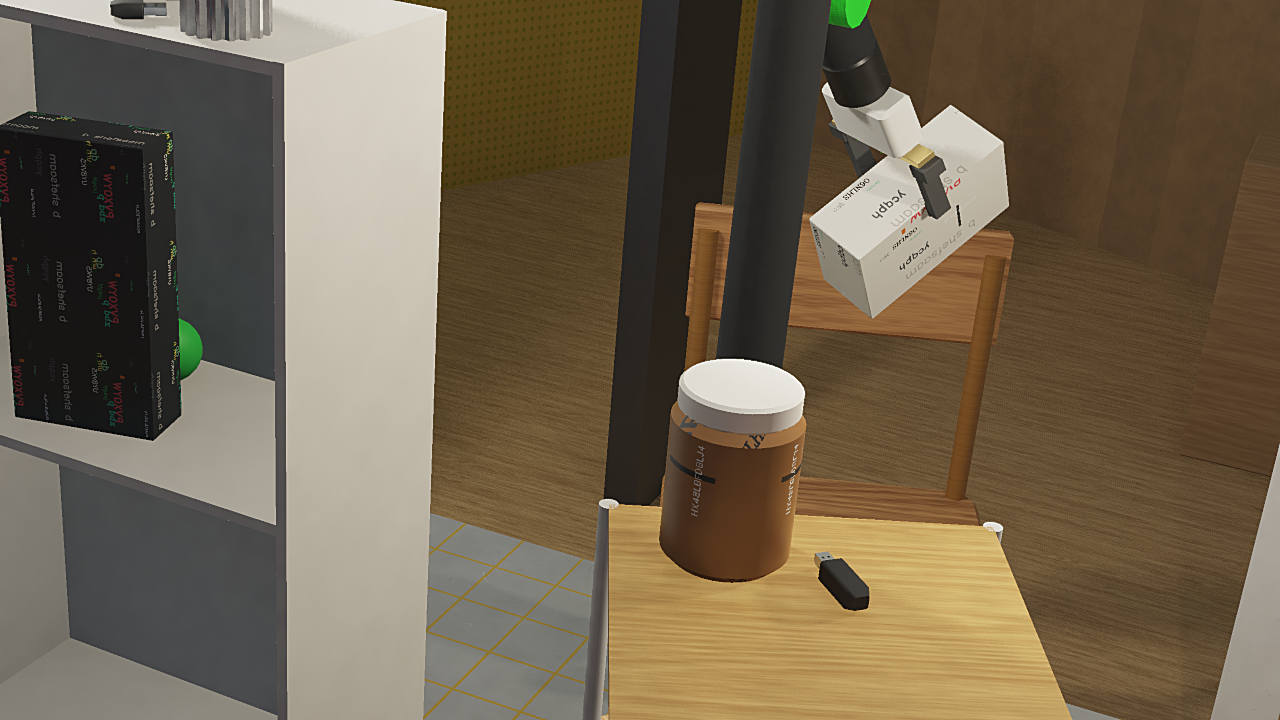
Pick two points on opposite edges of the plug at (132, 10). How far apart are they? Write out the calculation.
True span ≈ 2.9 cm
Endpoints: (110, 10), (166, 10)
Span in pixels = 166 - 110 = 56 px
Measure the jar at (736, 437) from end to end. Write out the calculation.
True span ≈ 11.8 cm
Endpoints: (720, 581), (745, 360)
Span in pixels = √((745 - 720)² + (581 - 360)²) = 222 px
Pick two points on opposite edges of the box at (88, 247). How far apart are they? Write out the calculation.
True span ≈ 19.1 cm
Endpoints: (84, 119), (94, 430)
Span in pixels = √((94 - 84)² + (430 - 119)²) = 311 px
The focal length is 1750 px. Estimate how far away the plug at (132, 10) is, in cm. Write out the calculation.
Depth = focal length × true span / span in pixels = 1750 × 2.9 / 56 = 90.6 cm
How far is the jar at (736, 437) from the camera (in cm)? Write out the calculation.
Depth = focal length × true span / span in pixels = 1750 × 11.8 / 222 = 93.0 cm
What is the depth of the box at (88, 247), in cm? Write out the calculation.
Depth = focal length × true span / span in pixels = 1750 × 19.1 / 311 = 107.5 cm
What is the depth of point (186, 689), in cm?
129.0
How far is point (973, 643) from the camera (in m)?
0.894
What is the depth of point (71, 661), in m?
1.311
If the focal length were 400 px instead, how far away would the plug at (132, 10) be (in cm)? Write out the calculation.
Depth = focal length × true span / span in pixels = 400 × 2.9 / 56 = 20.7 cm
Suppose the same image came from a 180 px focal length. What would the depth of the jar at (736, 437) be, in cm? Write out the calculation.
Depth = focal length × true span / span in pixels = 180 × 11.8 / 222 = 9.6 cm
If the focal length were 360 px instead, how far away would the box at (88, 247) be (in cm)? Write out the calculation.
Depth = focal length × true span / span in pixels = 360 × 19.1 / 311 = 22.1 cm
